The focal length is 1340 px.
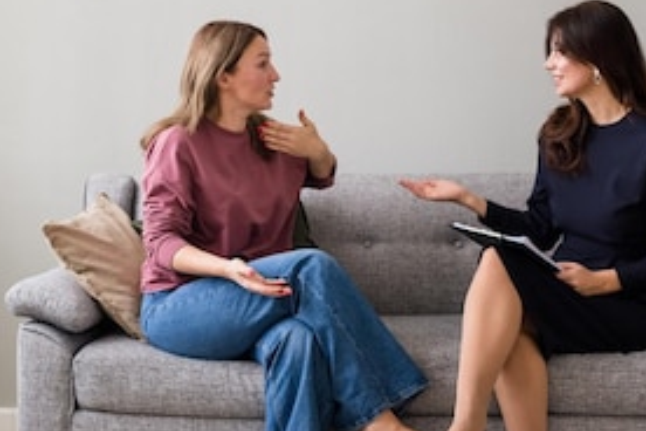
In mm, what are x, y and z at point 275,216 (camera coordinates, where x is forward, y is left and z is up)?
(3198, 114, -3)

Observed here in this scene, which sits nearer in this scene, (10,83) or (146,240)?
(146,240)

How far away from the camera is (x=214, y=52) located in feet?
10.3

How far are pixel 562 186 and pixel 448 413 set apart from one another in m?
0.63

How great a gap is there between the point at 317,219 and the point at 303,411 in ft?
2.71

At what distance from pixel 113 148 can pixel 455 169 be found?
1002mm

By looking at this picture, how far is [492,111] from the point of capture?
385 centimetres

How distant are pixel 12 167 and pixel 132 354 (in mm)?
1154

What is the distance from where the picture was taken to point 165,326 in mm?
3037

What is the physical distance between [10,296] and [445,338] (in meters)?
1.01

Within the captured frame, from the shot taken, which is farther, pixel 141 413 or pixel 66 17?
pixel 66 17

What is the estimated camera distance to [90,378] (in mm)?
3043

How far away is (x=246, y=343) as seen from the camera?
298 centimetres

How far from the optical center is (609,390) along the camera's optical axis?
9.67ft

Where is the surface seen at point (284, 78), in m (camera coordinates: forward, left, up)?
(3.88, 0.11, 0.40)

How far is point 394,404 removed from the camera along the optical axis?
2.93 metres

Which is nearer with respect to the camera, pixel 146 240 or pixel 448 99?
pixel 146 240

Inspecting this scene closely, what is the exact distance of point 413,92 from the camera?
152 inches

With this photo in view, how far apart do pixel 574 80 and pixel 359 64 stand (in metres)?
0.88

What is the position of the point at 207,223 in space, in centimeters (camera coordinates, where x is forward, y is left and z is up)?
(317, 27, -2)

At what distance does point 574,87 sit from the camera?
315 cm
